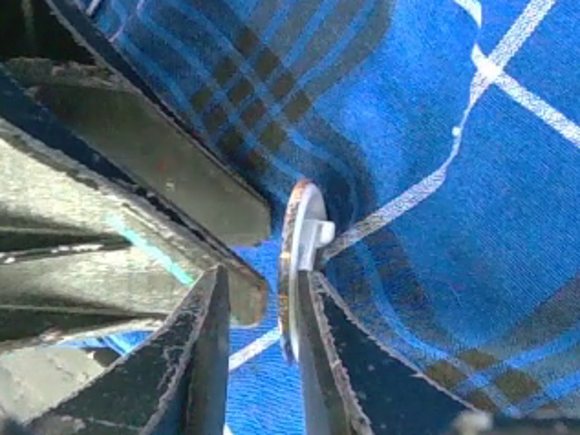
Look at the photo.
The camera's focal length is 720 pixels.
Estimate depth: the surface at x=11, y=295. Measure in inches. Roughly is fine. around 6 in
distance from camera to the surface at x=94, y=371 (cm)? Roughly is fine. around 28 cm
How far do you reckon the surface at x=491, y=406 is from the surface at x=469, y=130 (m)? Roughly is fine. around 0.06 m
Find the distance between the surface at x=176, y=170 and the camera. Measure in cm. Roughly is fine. around 18 cm
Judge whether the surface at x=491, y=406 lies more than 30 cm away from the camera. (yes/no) no
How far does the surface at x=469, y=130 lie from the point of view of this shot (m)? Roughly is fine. around 0.14 m
